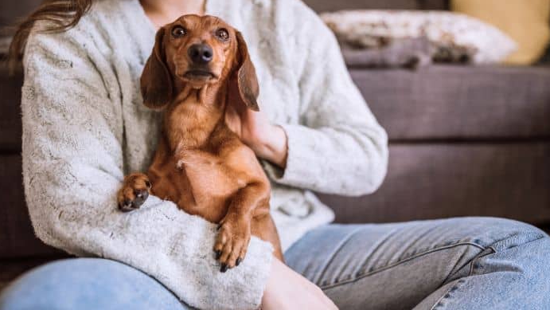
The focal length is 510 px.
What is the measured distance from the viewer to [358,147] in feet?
3.59

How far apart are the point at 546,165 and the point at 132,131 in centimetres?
144

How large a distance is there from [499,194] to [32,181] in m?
1.48

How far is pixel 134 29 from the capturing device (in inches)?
40.5

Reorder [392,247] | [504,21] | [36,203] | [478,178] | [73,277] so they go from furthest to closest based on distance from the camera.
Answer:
1. [504,21]
2. [478,178]
3. [392,247]
4. [36,203]
5. [73,277]

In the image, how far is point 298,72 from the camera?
115 centimetres

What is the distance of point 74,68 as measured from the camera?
36.7 inches

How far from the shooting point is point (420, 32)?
1.88m

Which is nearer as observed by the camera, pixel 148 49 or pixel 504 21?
pixel 148 49

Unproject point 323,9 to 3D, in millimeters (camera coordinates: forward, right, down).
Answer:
(2353, 223, -664)

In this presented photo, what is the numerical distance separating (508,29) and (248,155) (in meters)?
1.72

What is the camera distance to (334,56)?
1.17 metres

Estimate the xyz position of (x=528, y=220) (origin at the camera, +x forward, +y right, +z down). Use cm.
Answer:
(182, 90, 23)

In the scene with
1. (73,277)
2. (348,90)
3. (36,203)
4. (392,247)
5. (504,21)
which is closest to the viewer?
(73,277)

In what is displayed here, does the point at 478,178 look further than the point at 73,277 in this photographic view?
Yes

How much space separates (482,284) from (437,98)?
95 centimetres

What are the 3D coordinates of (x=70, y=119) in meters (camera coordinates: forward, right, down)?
(0.87, -0.35, -0.06)

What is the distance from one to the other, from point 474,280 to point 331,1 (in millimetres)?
1822

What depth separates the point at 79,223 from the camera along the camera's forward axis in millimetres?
757

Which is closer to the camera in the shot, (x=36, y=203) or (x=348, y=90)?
(x=36, y=203)

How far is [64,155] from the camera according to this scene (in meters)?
0.83

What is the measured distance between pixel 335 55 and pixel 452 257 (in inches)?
20.9

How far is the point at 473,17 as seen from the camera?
86.4 inches
